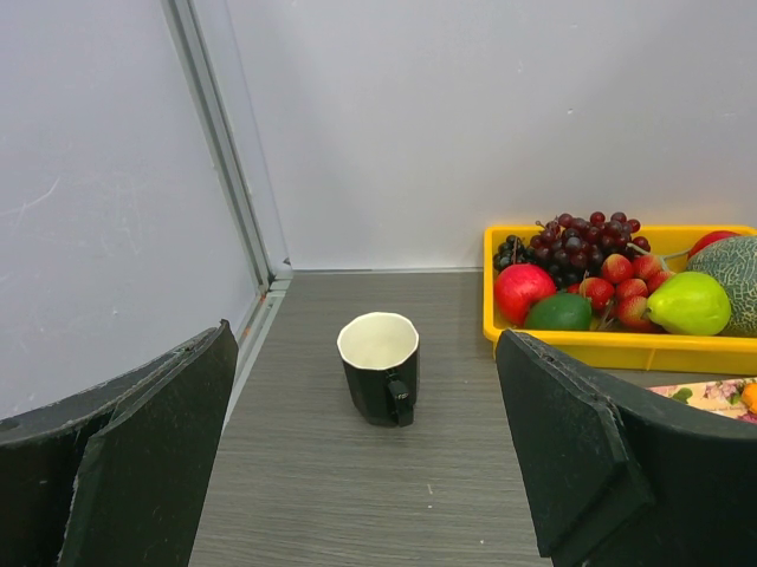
Can you estimate how wide the black cup at [376, 345] actually is? Answer in mm. Digits only. 73
Please tell me the depth of the black cup at [376, 345] as seen from the camera. Answer in mm. Digits only. 511
What's the span of the black cup at [376, 345] along its longest direction? Answer in mm. Digits only. 121
